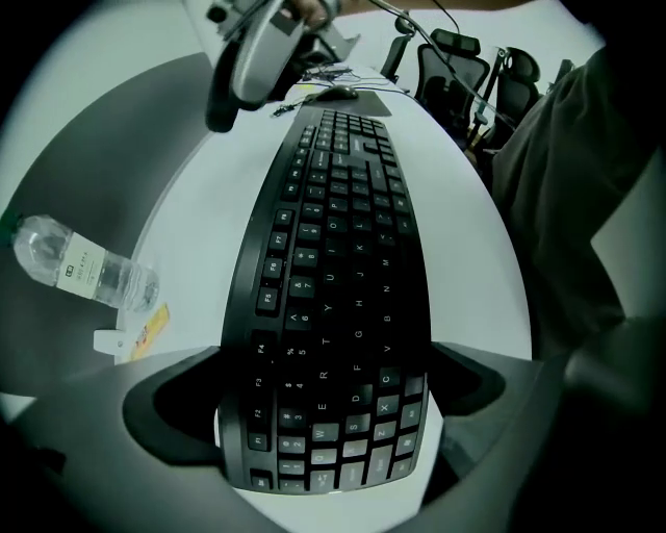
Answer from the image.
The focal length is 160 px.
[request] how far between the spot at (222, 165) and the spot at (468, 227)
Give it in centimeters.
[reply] 38.4 cm
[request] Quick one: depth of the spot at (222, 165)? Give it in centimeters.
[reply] 21.1 cm
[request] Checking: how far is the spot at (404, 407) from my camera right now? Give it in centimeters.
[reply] 9.1 cm
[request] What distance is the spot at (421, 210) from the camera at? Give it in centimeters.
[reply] 16.1 cm
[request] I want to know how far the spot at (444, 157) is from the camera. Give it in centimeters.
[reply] 20.0 cm
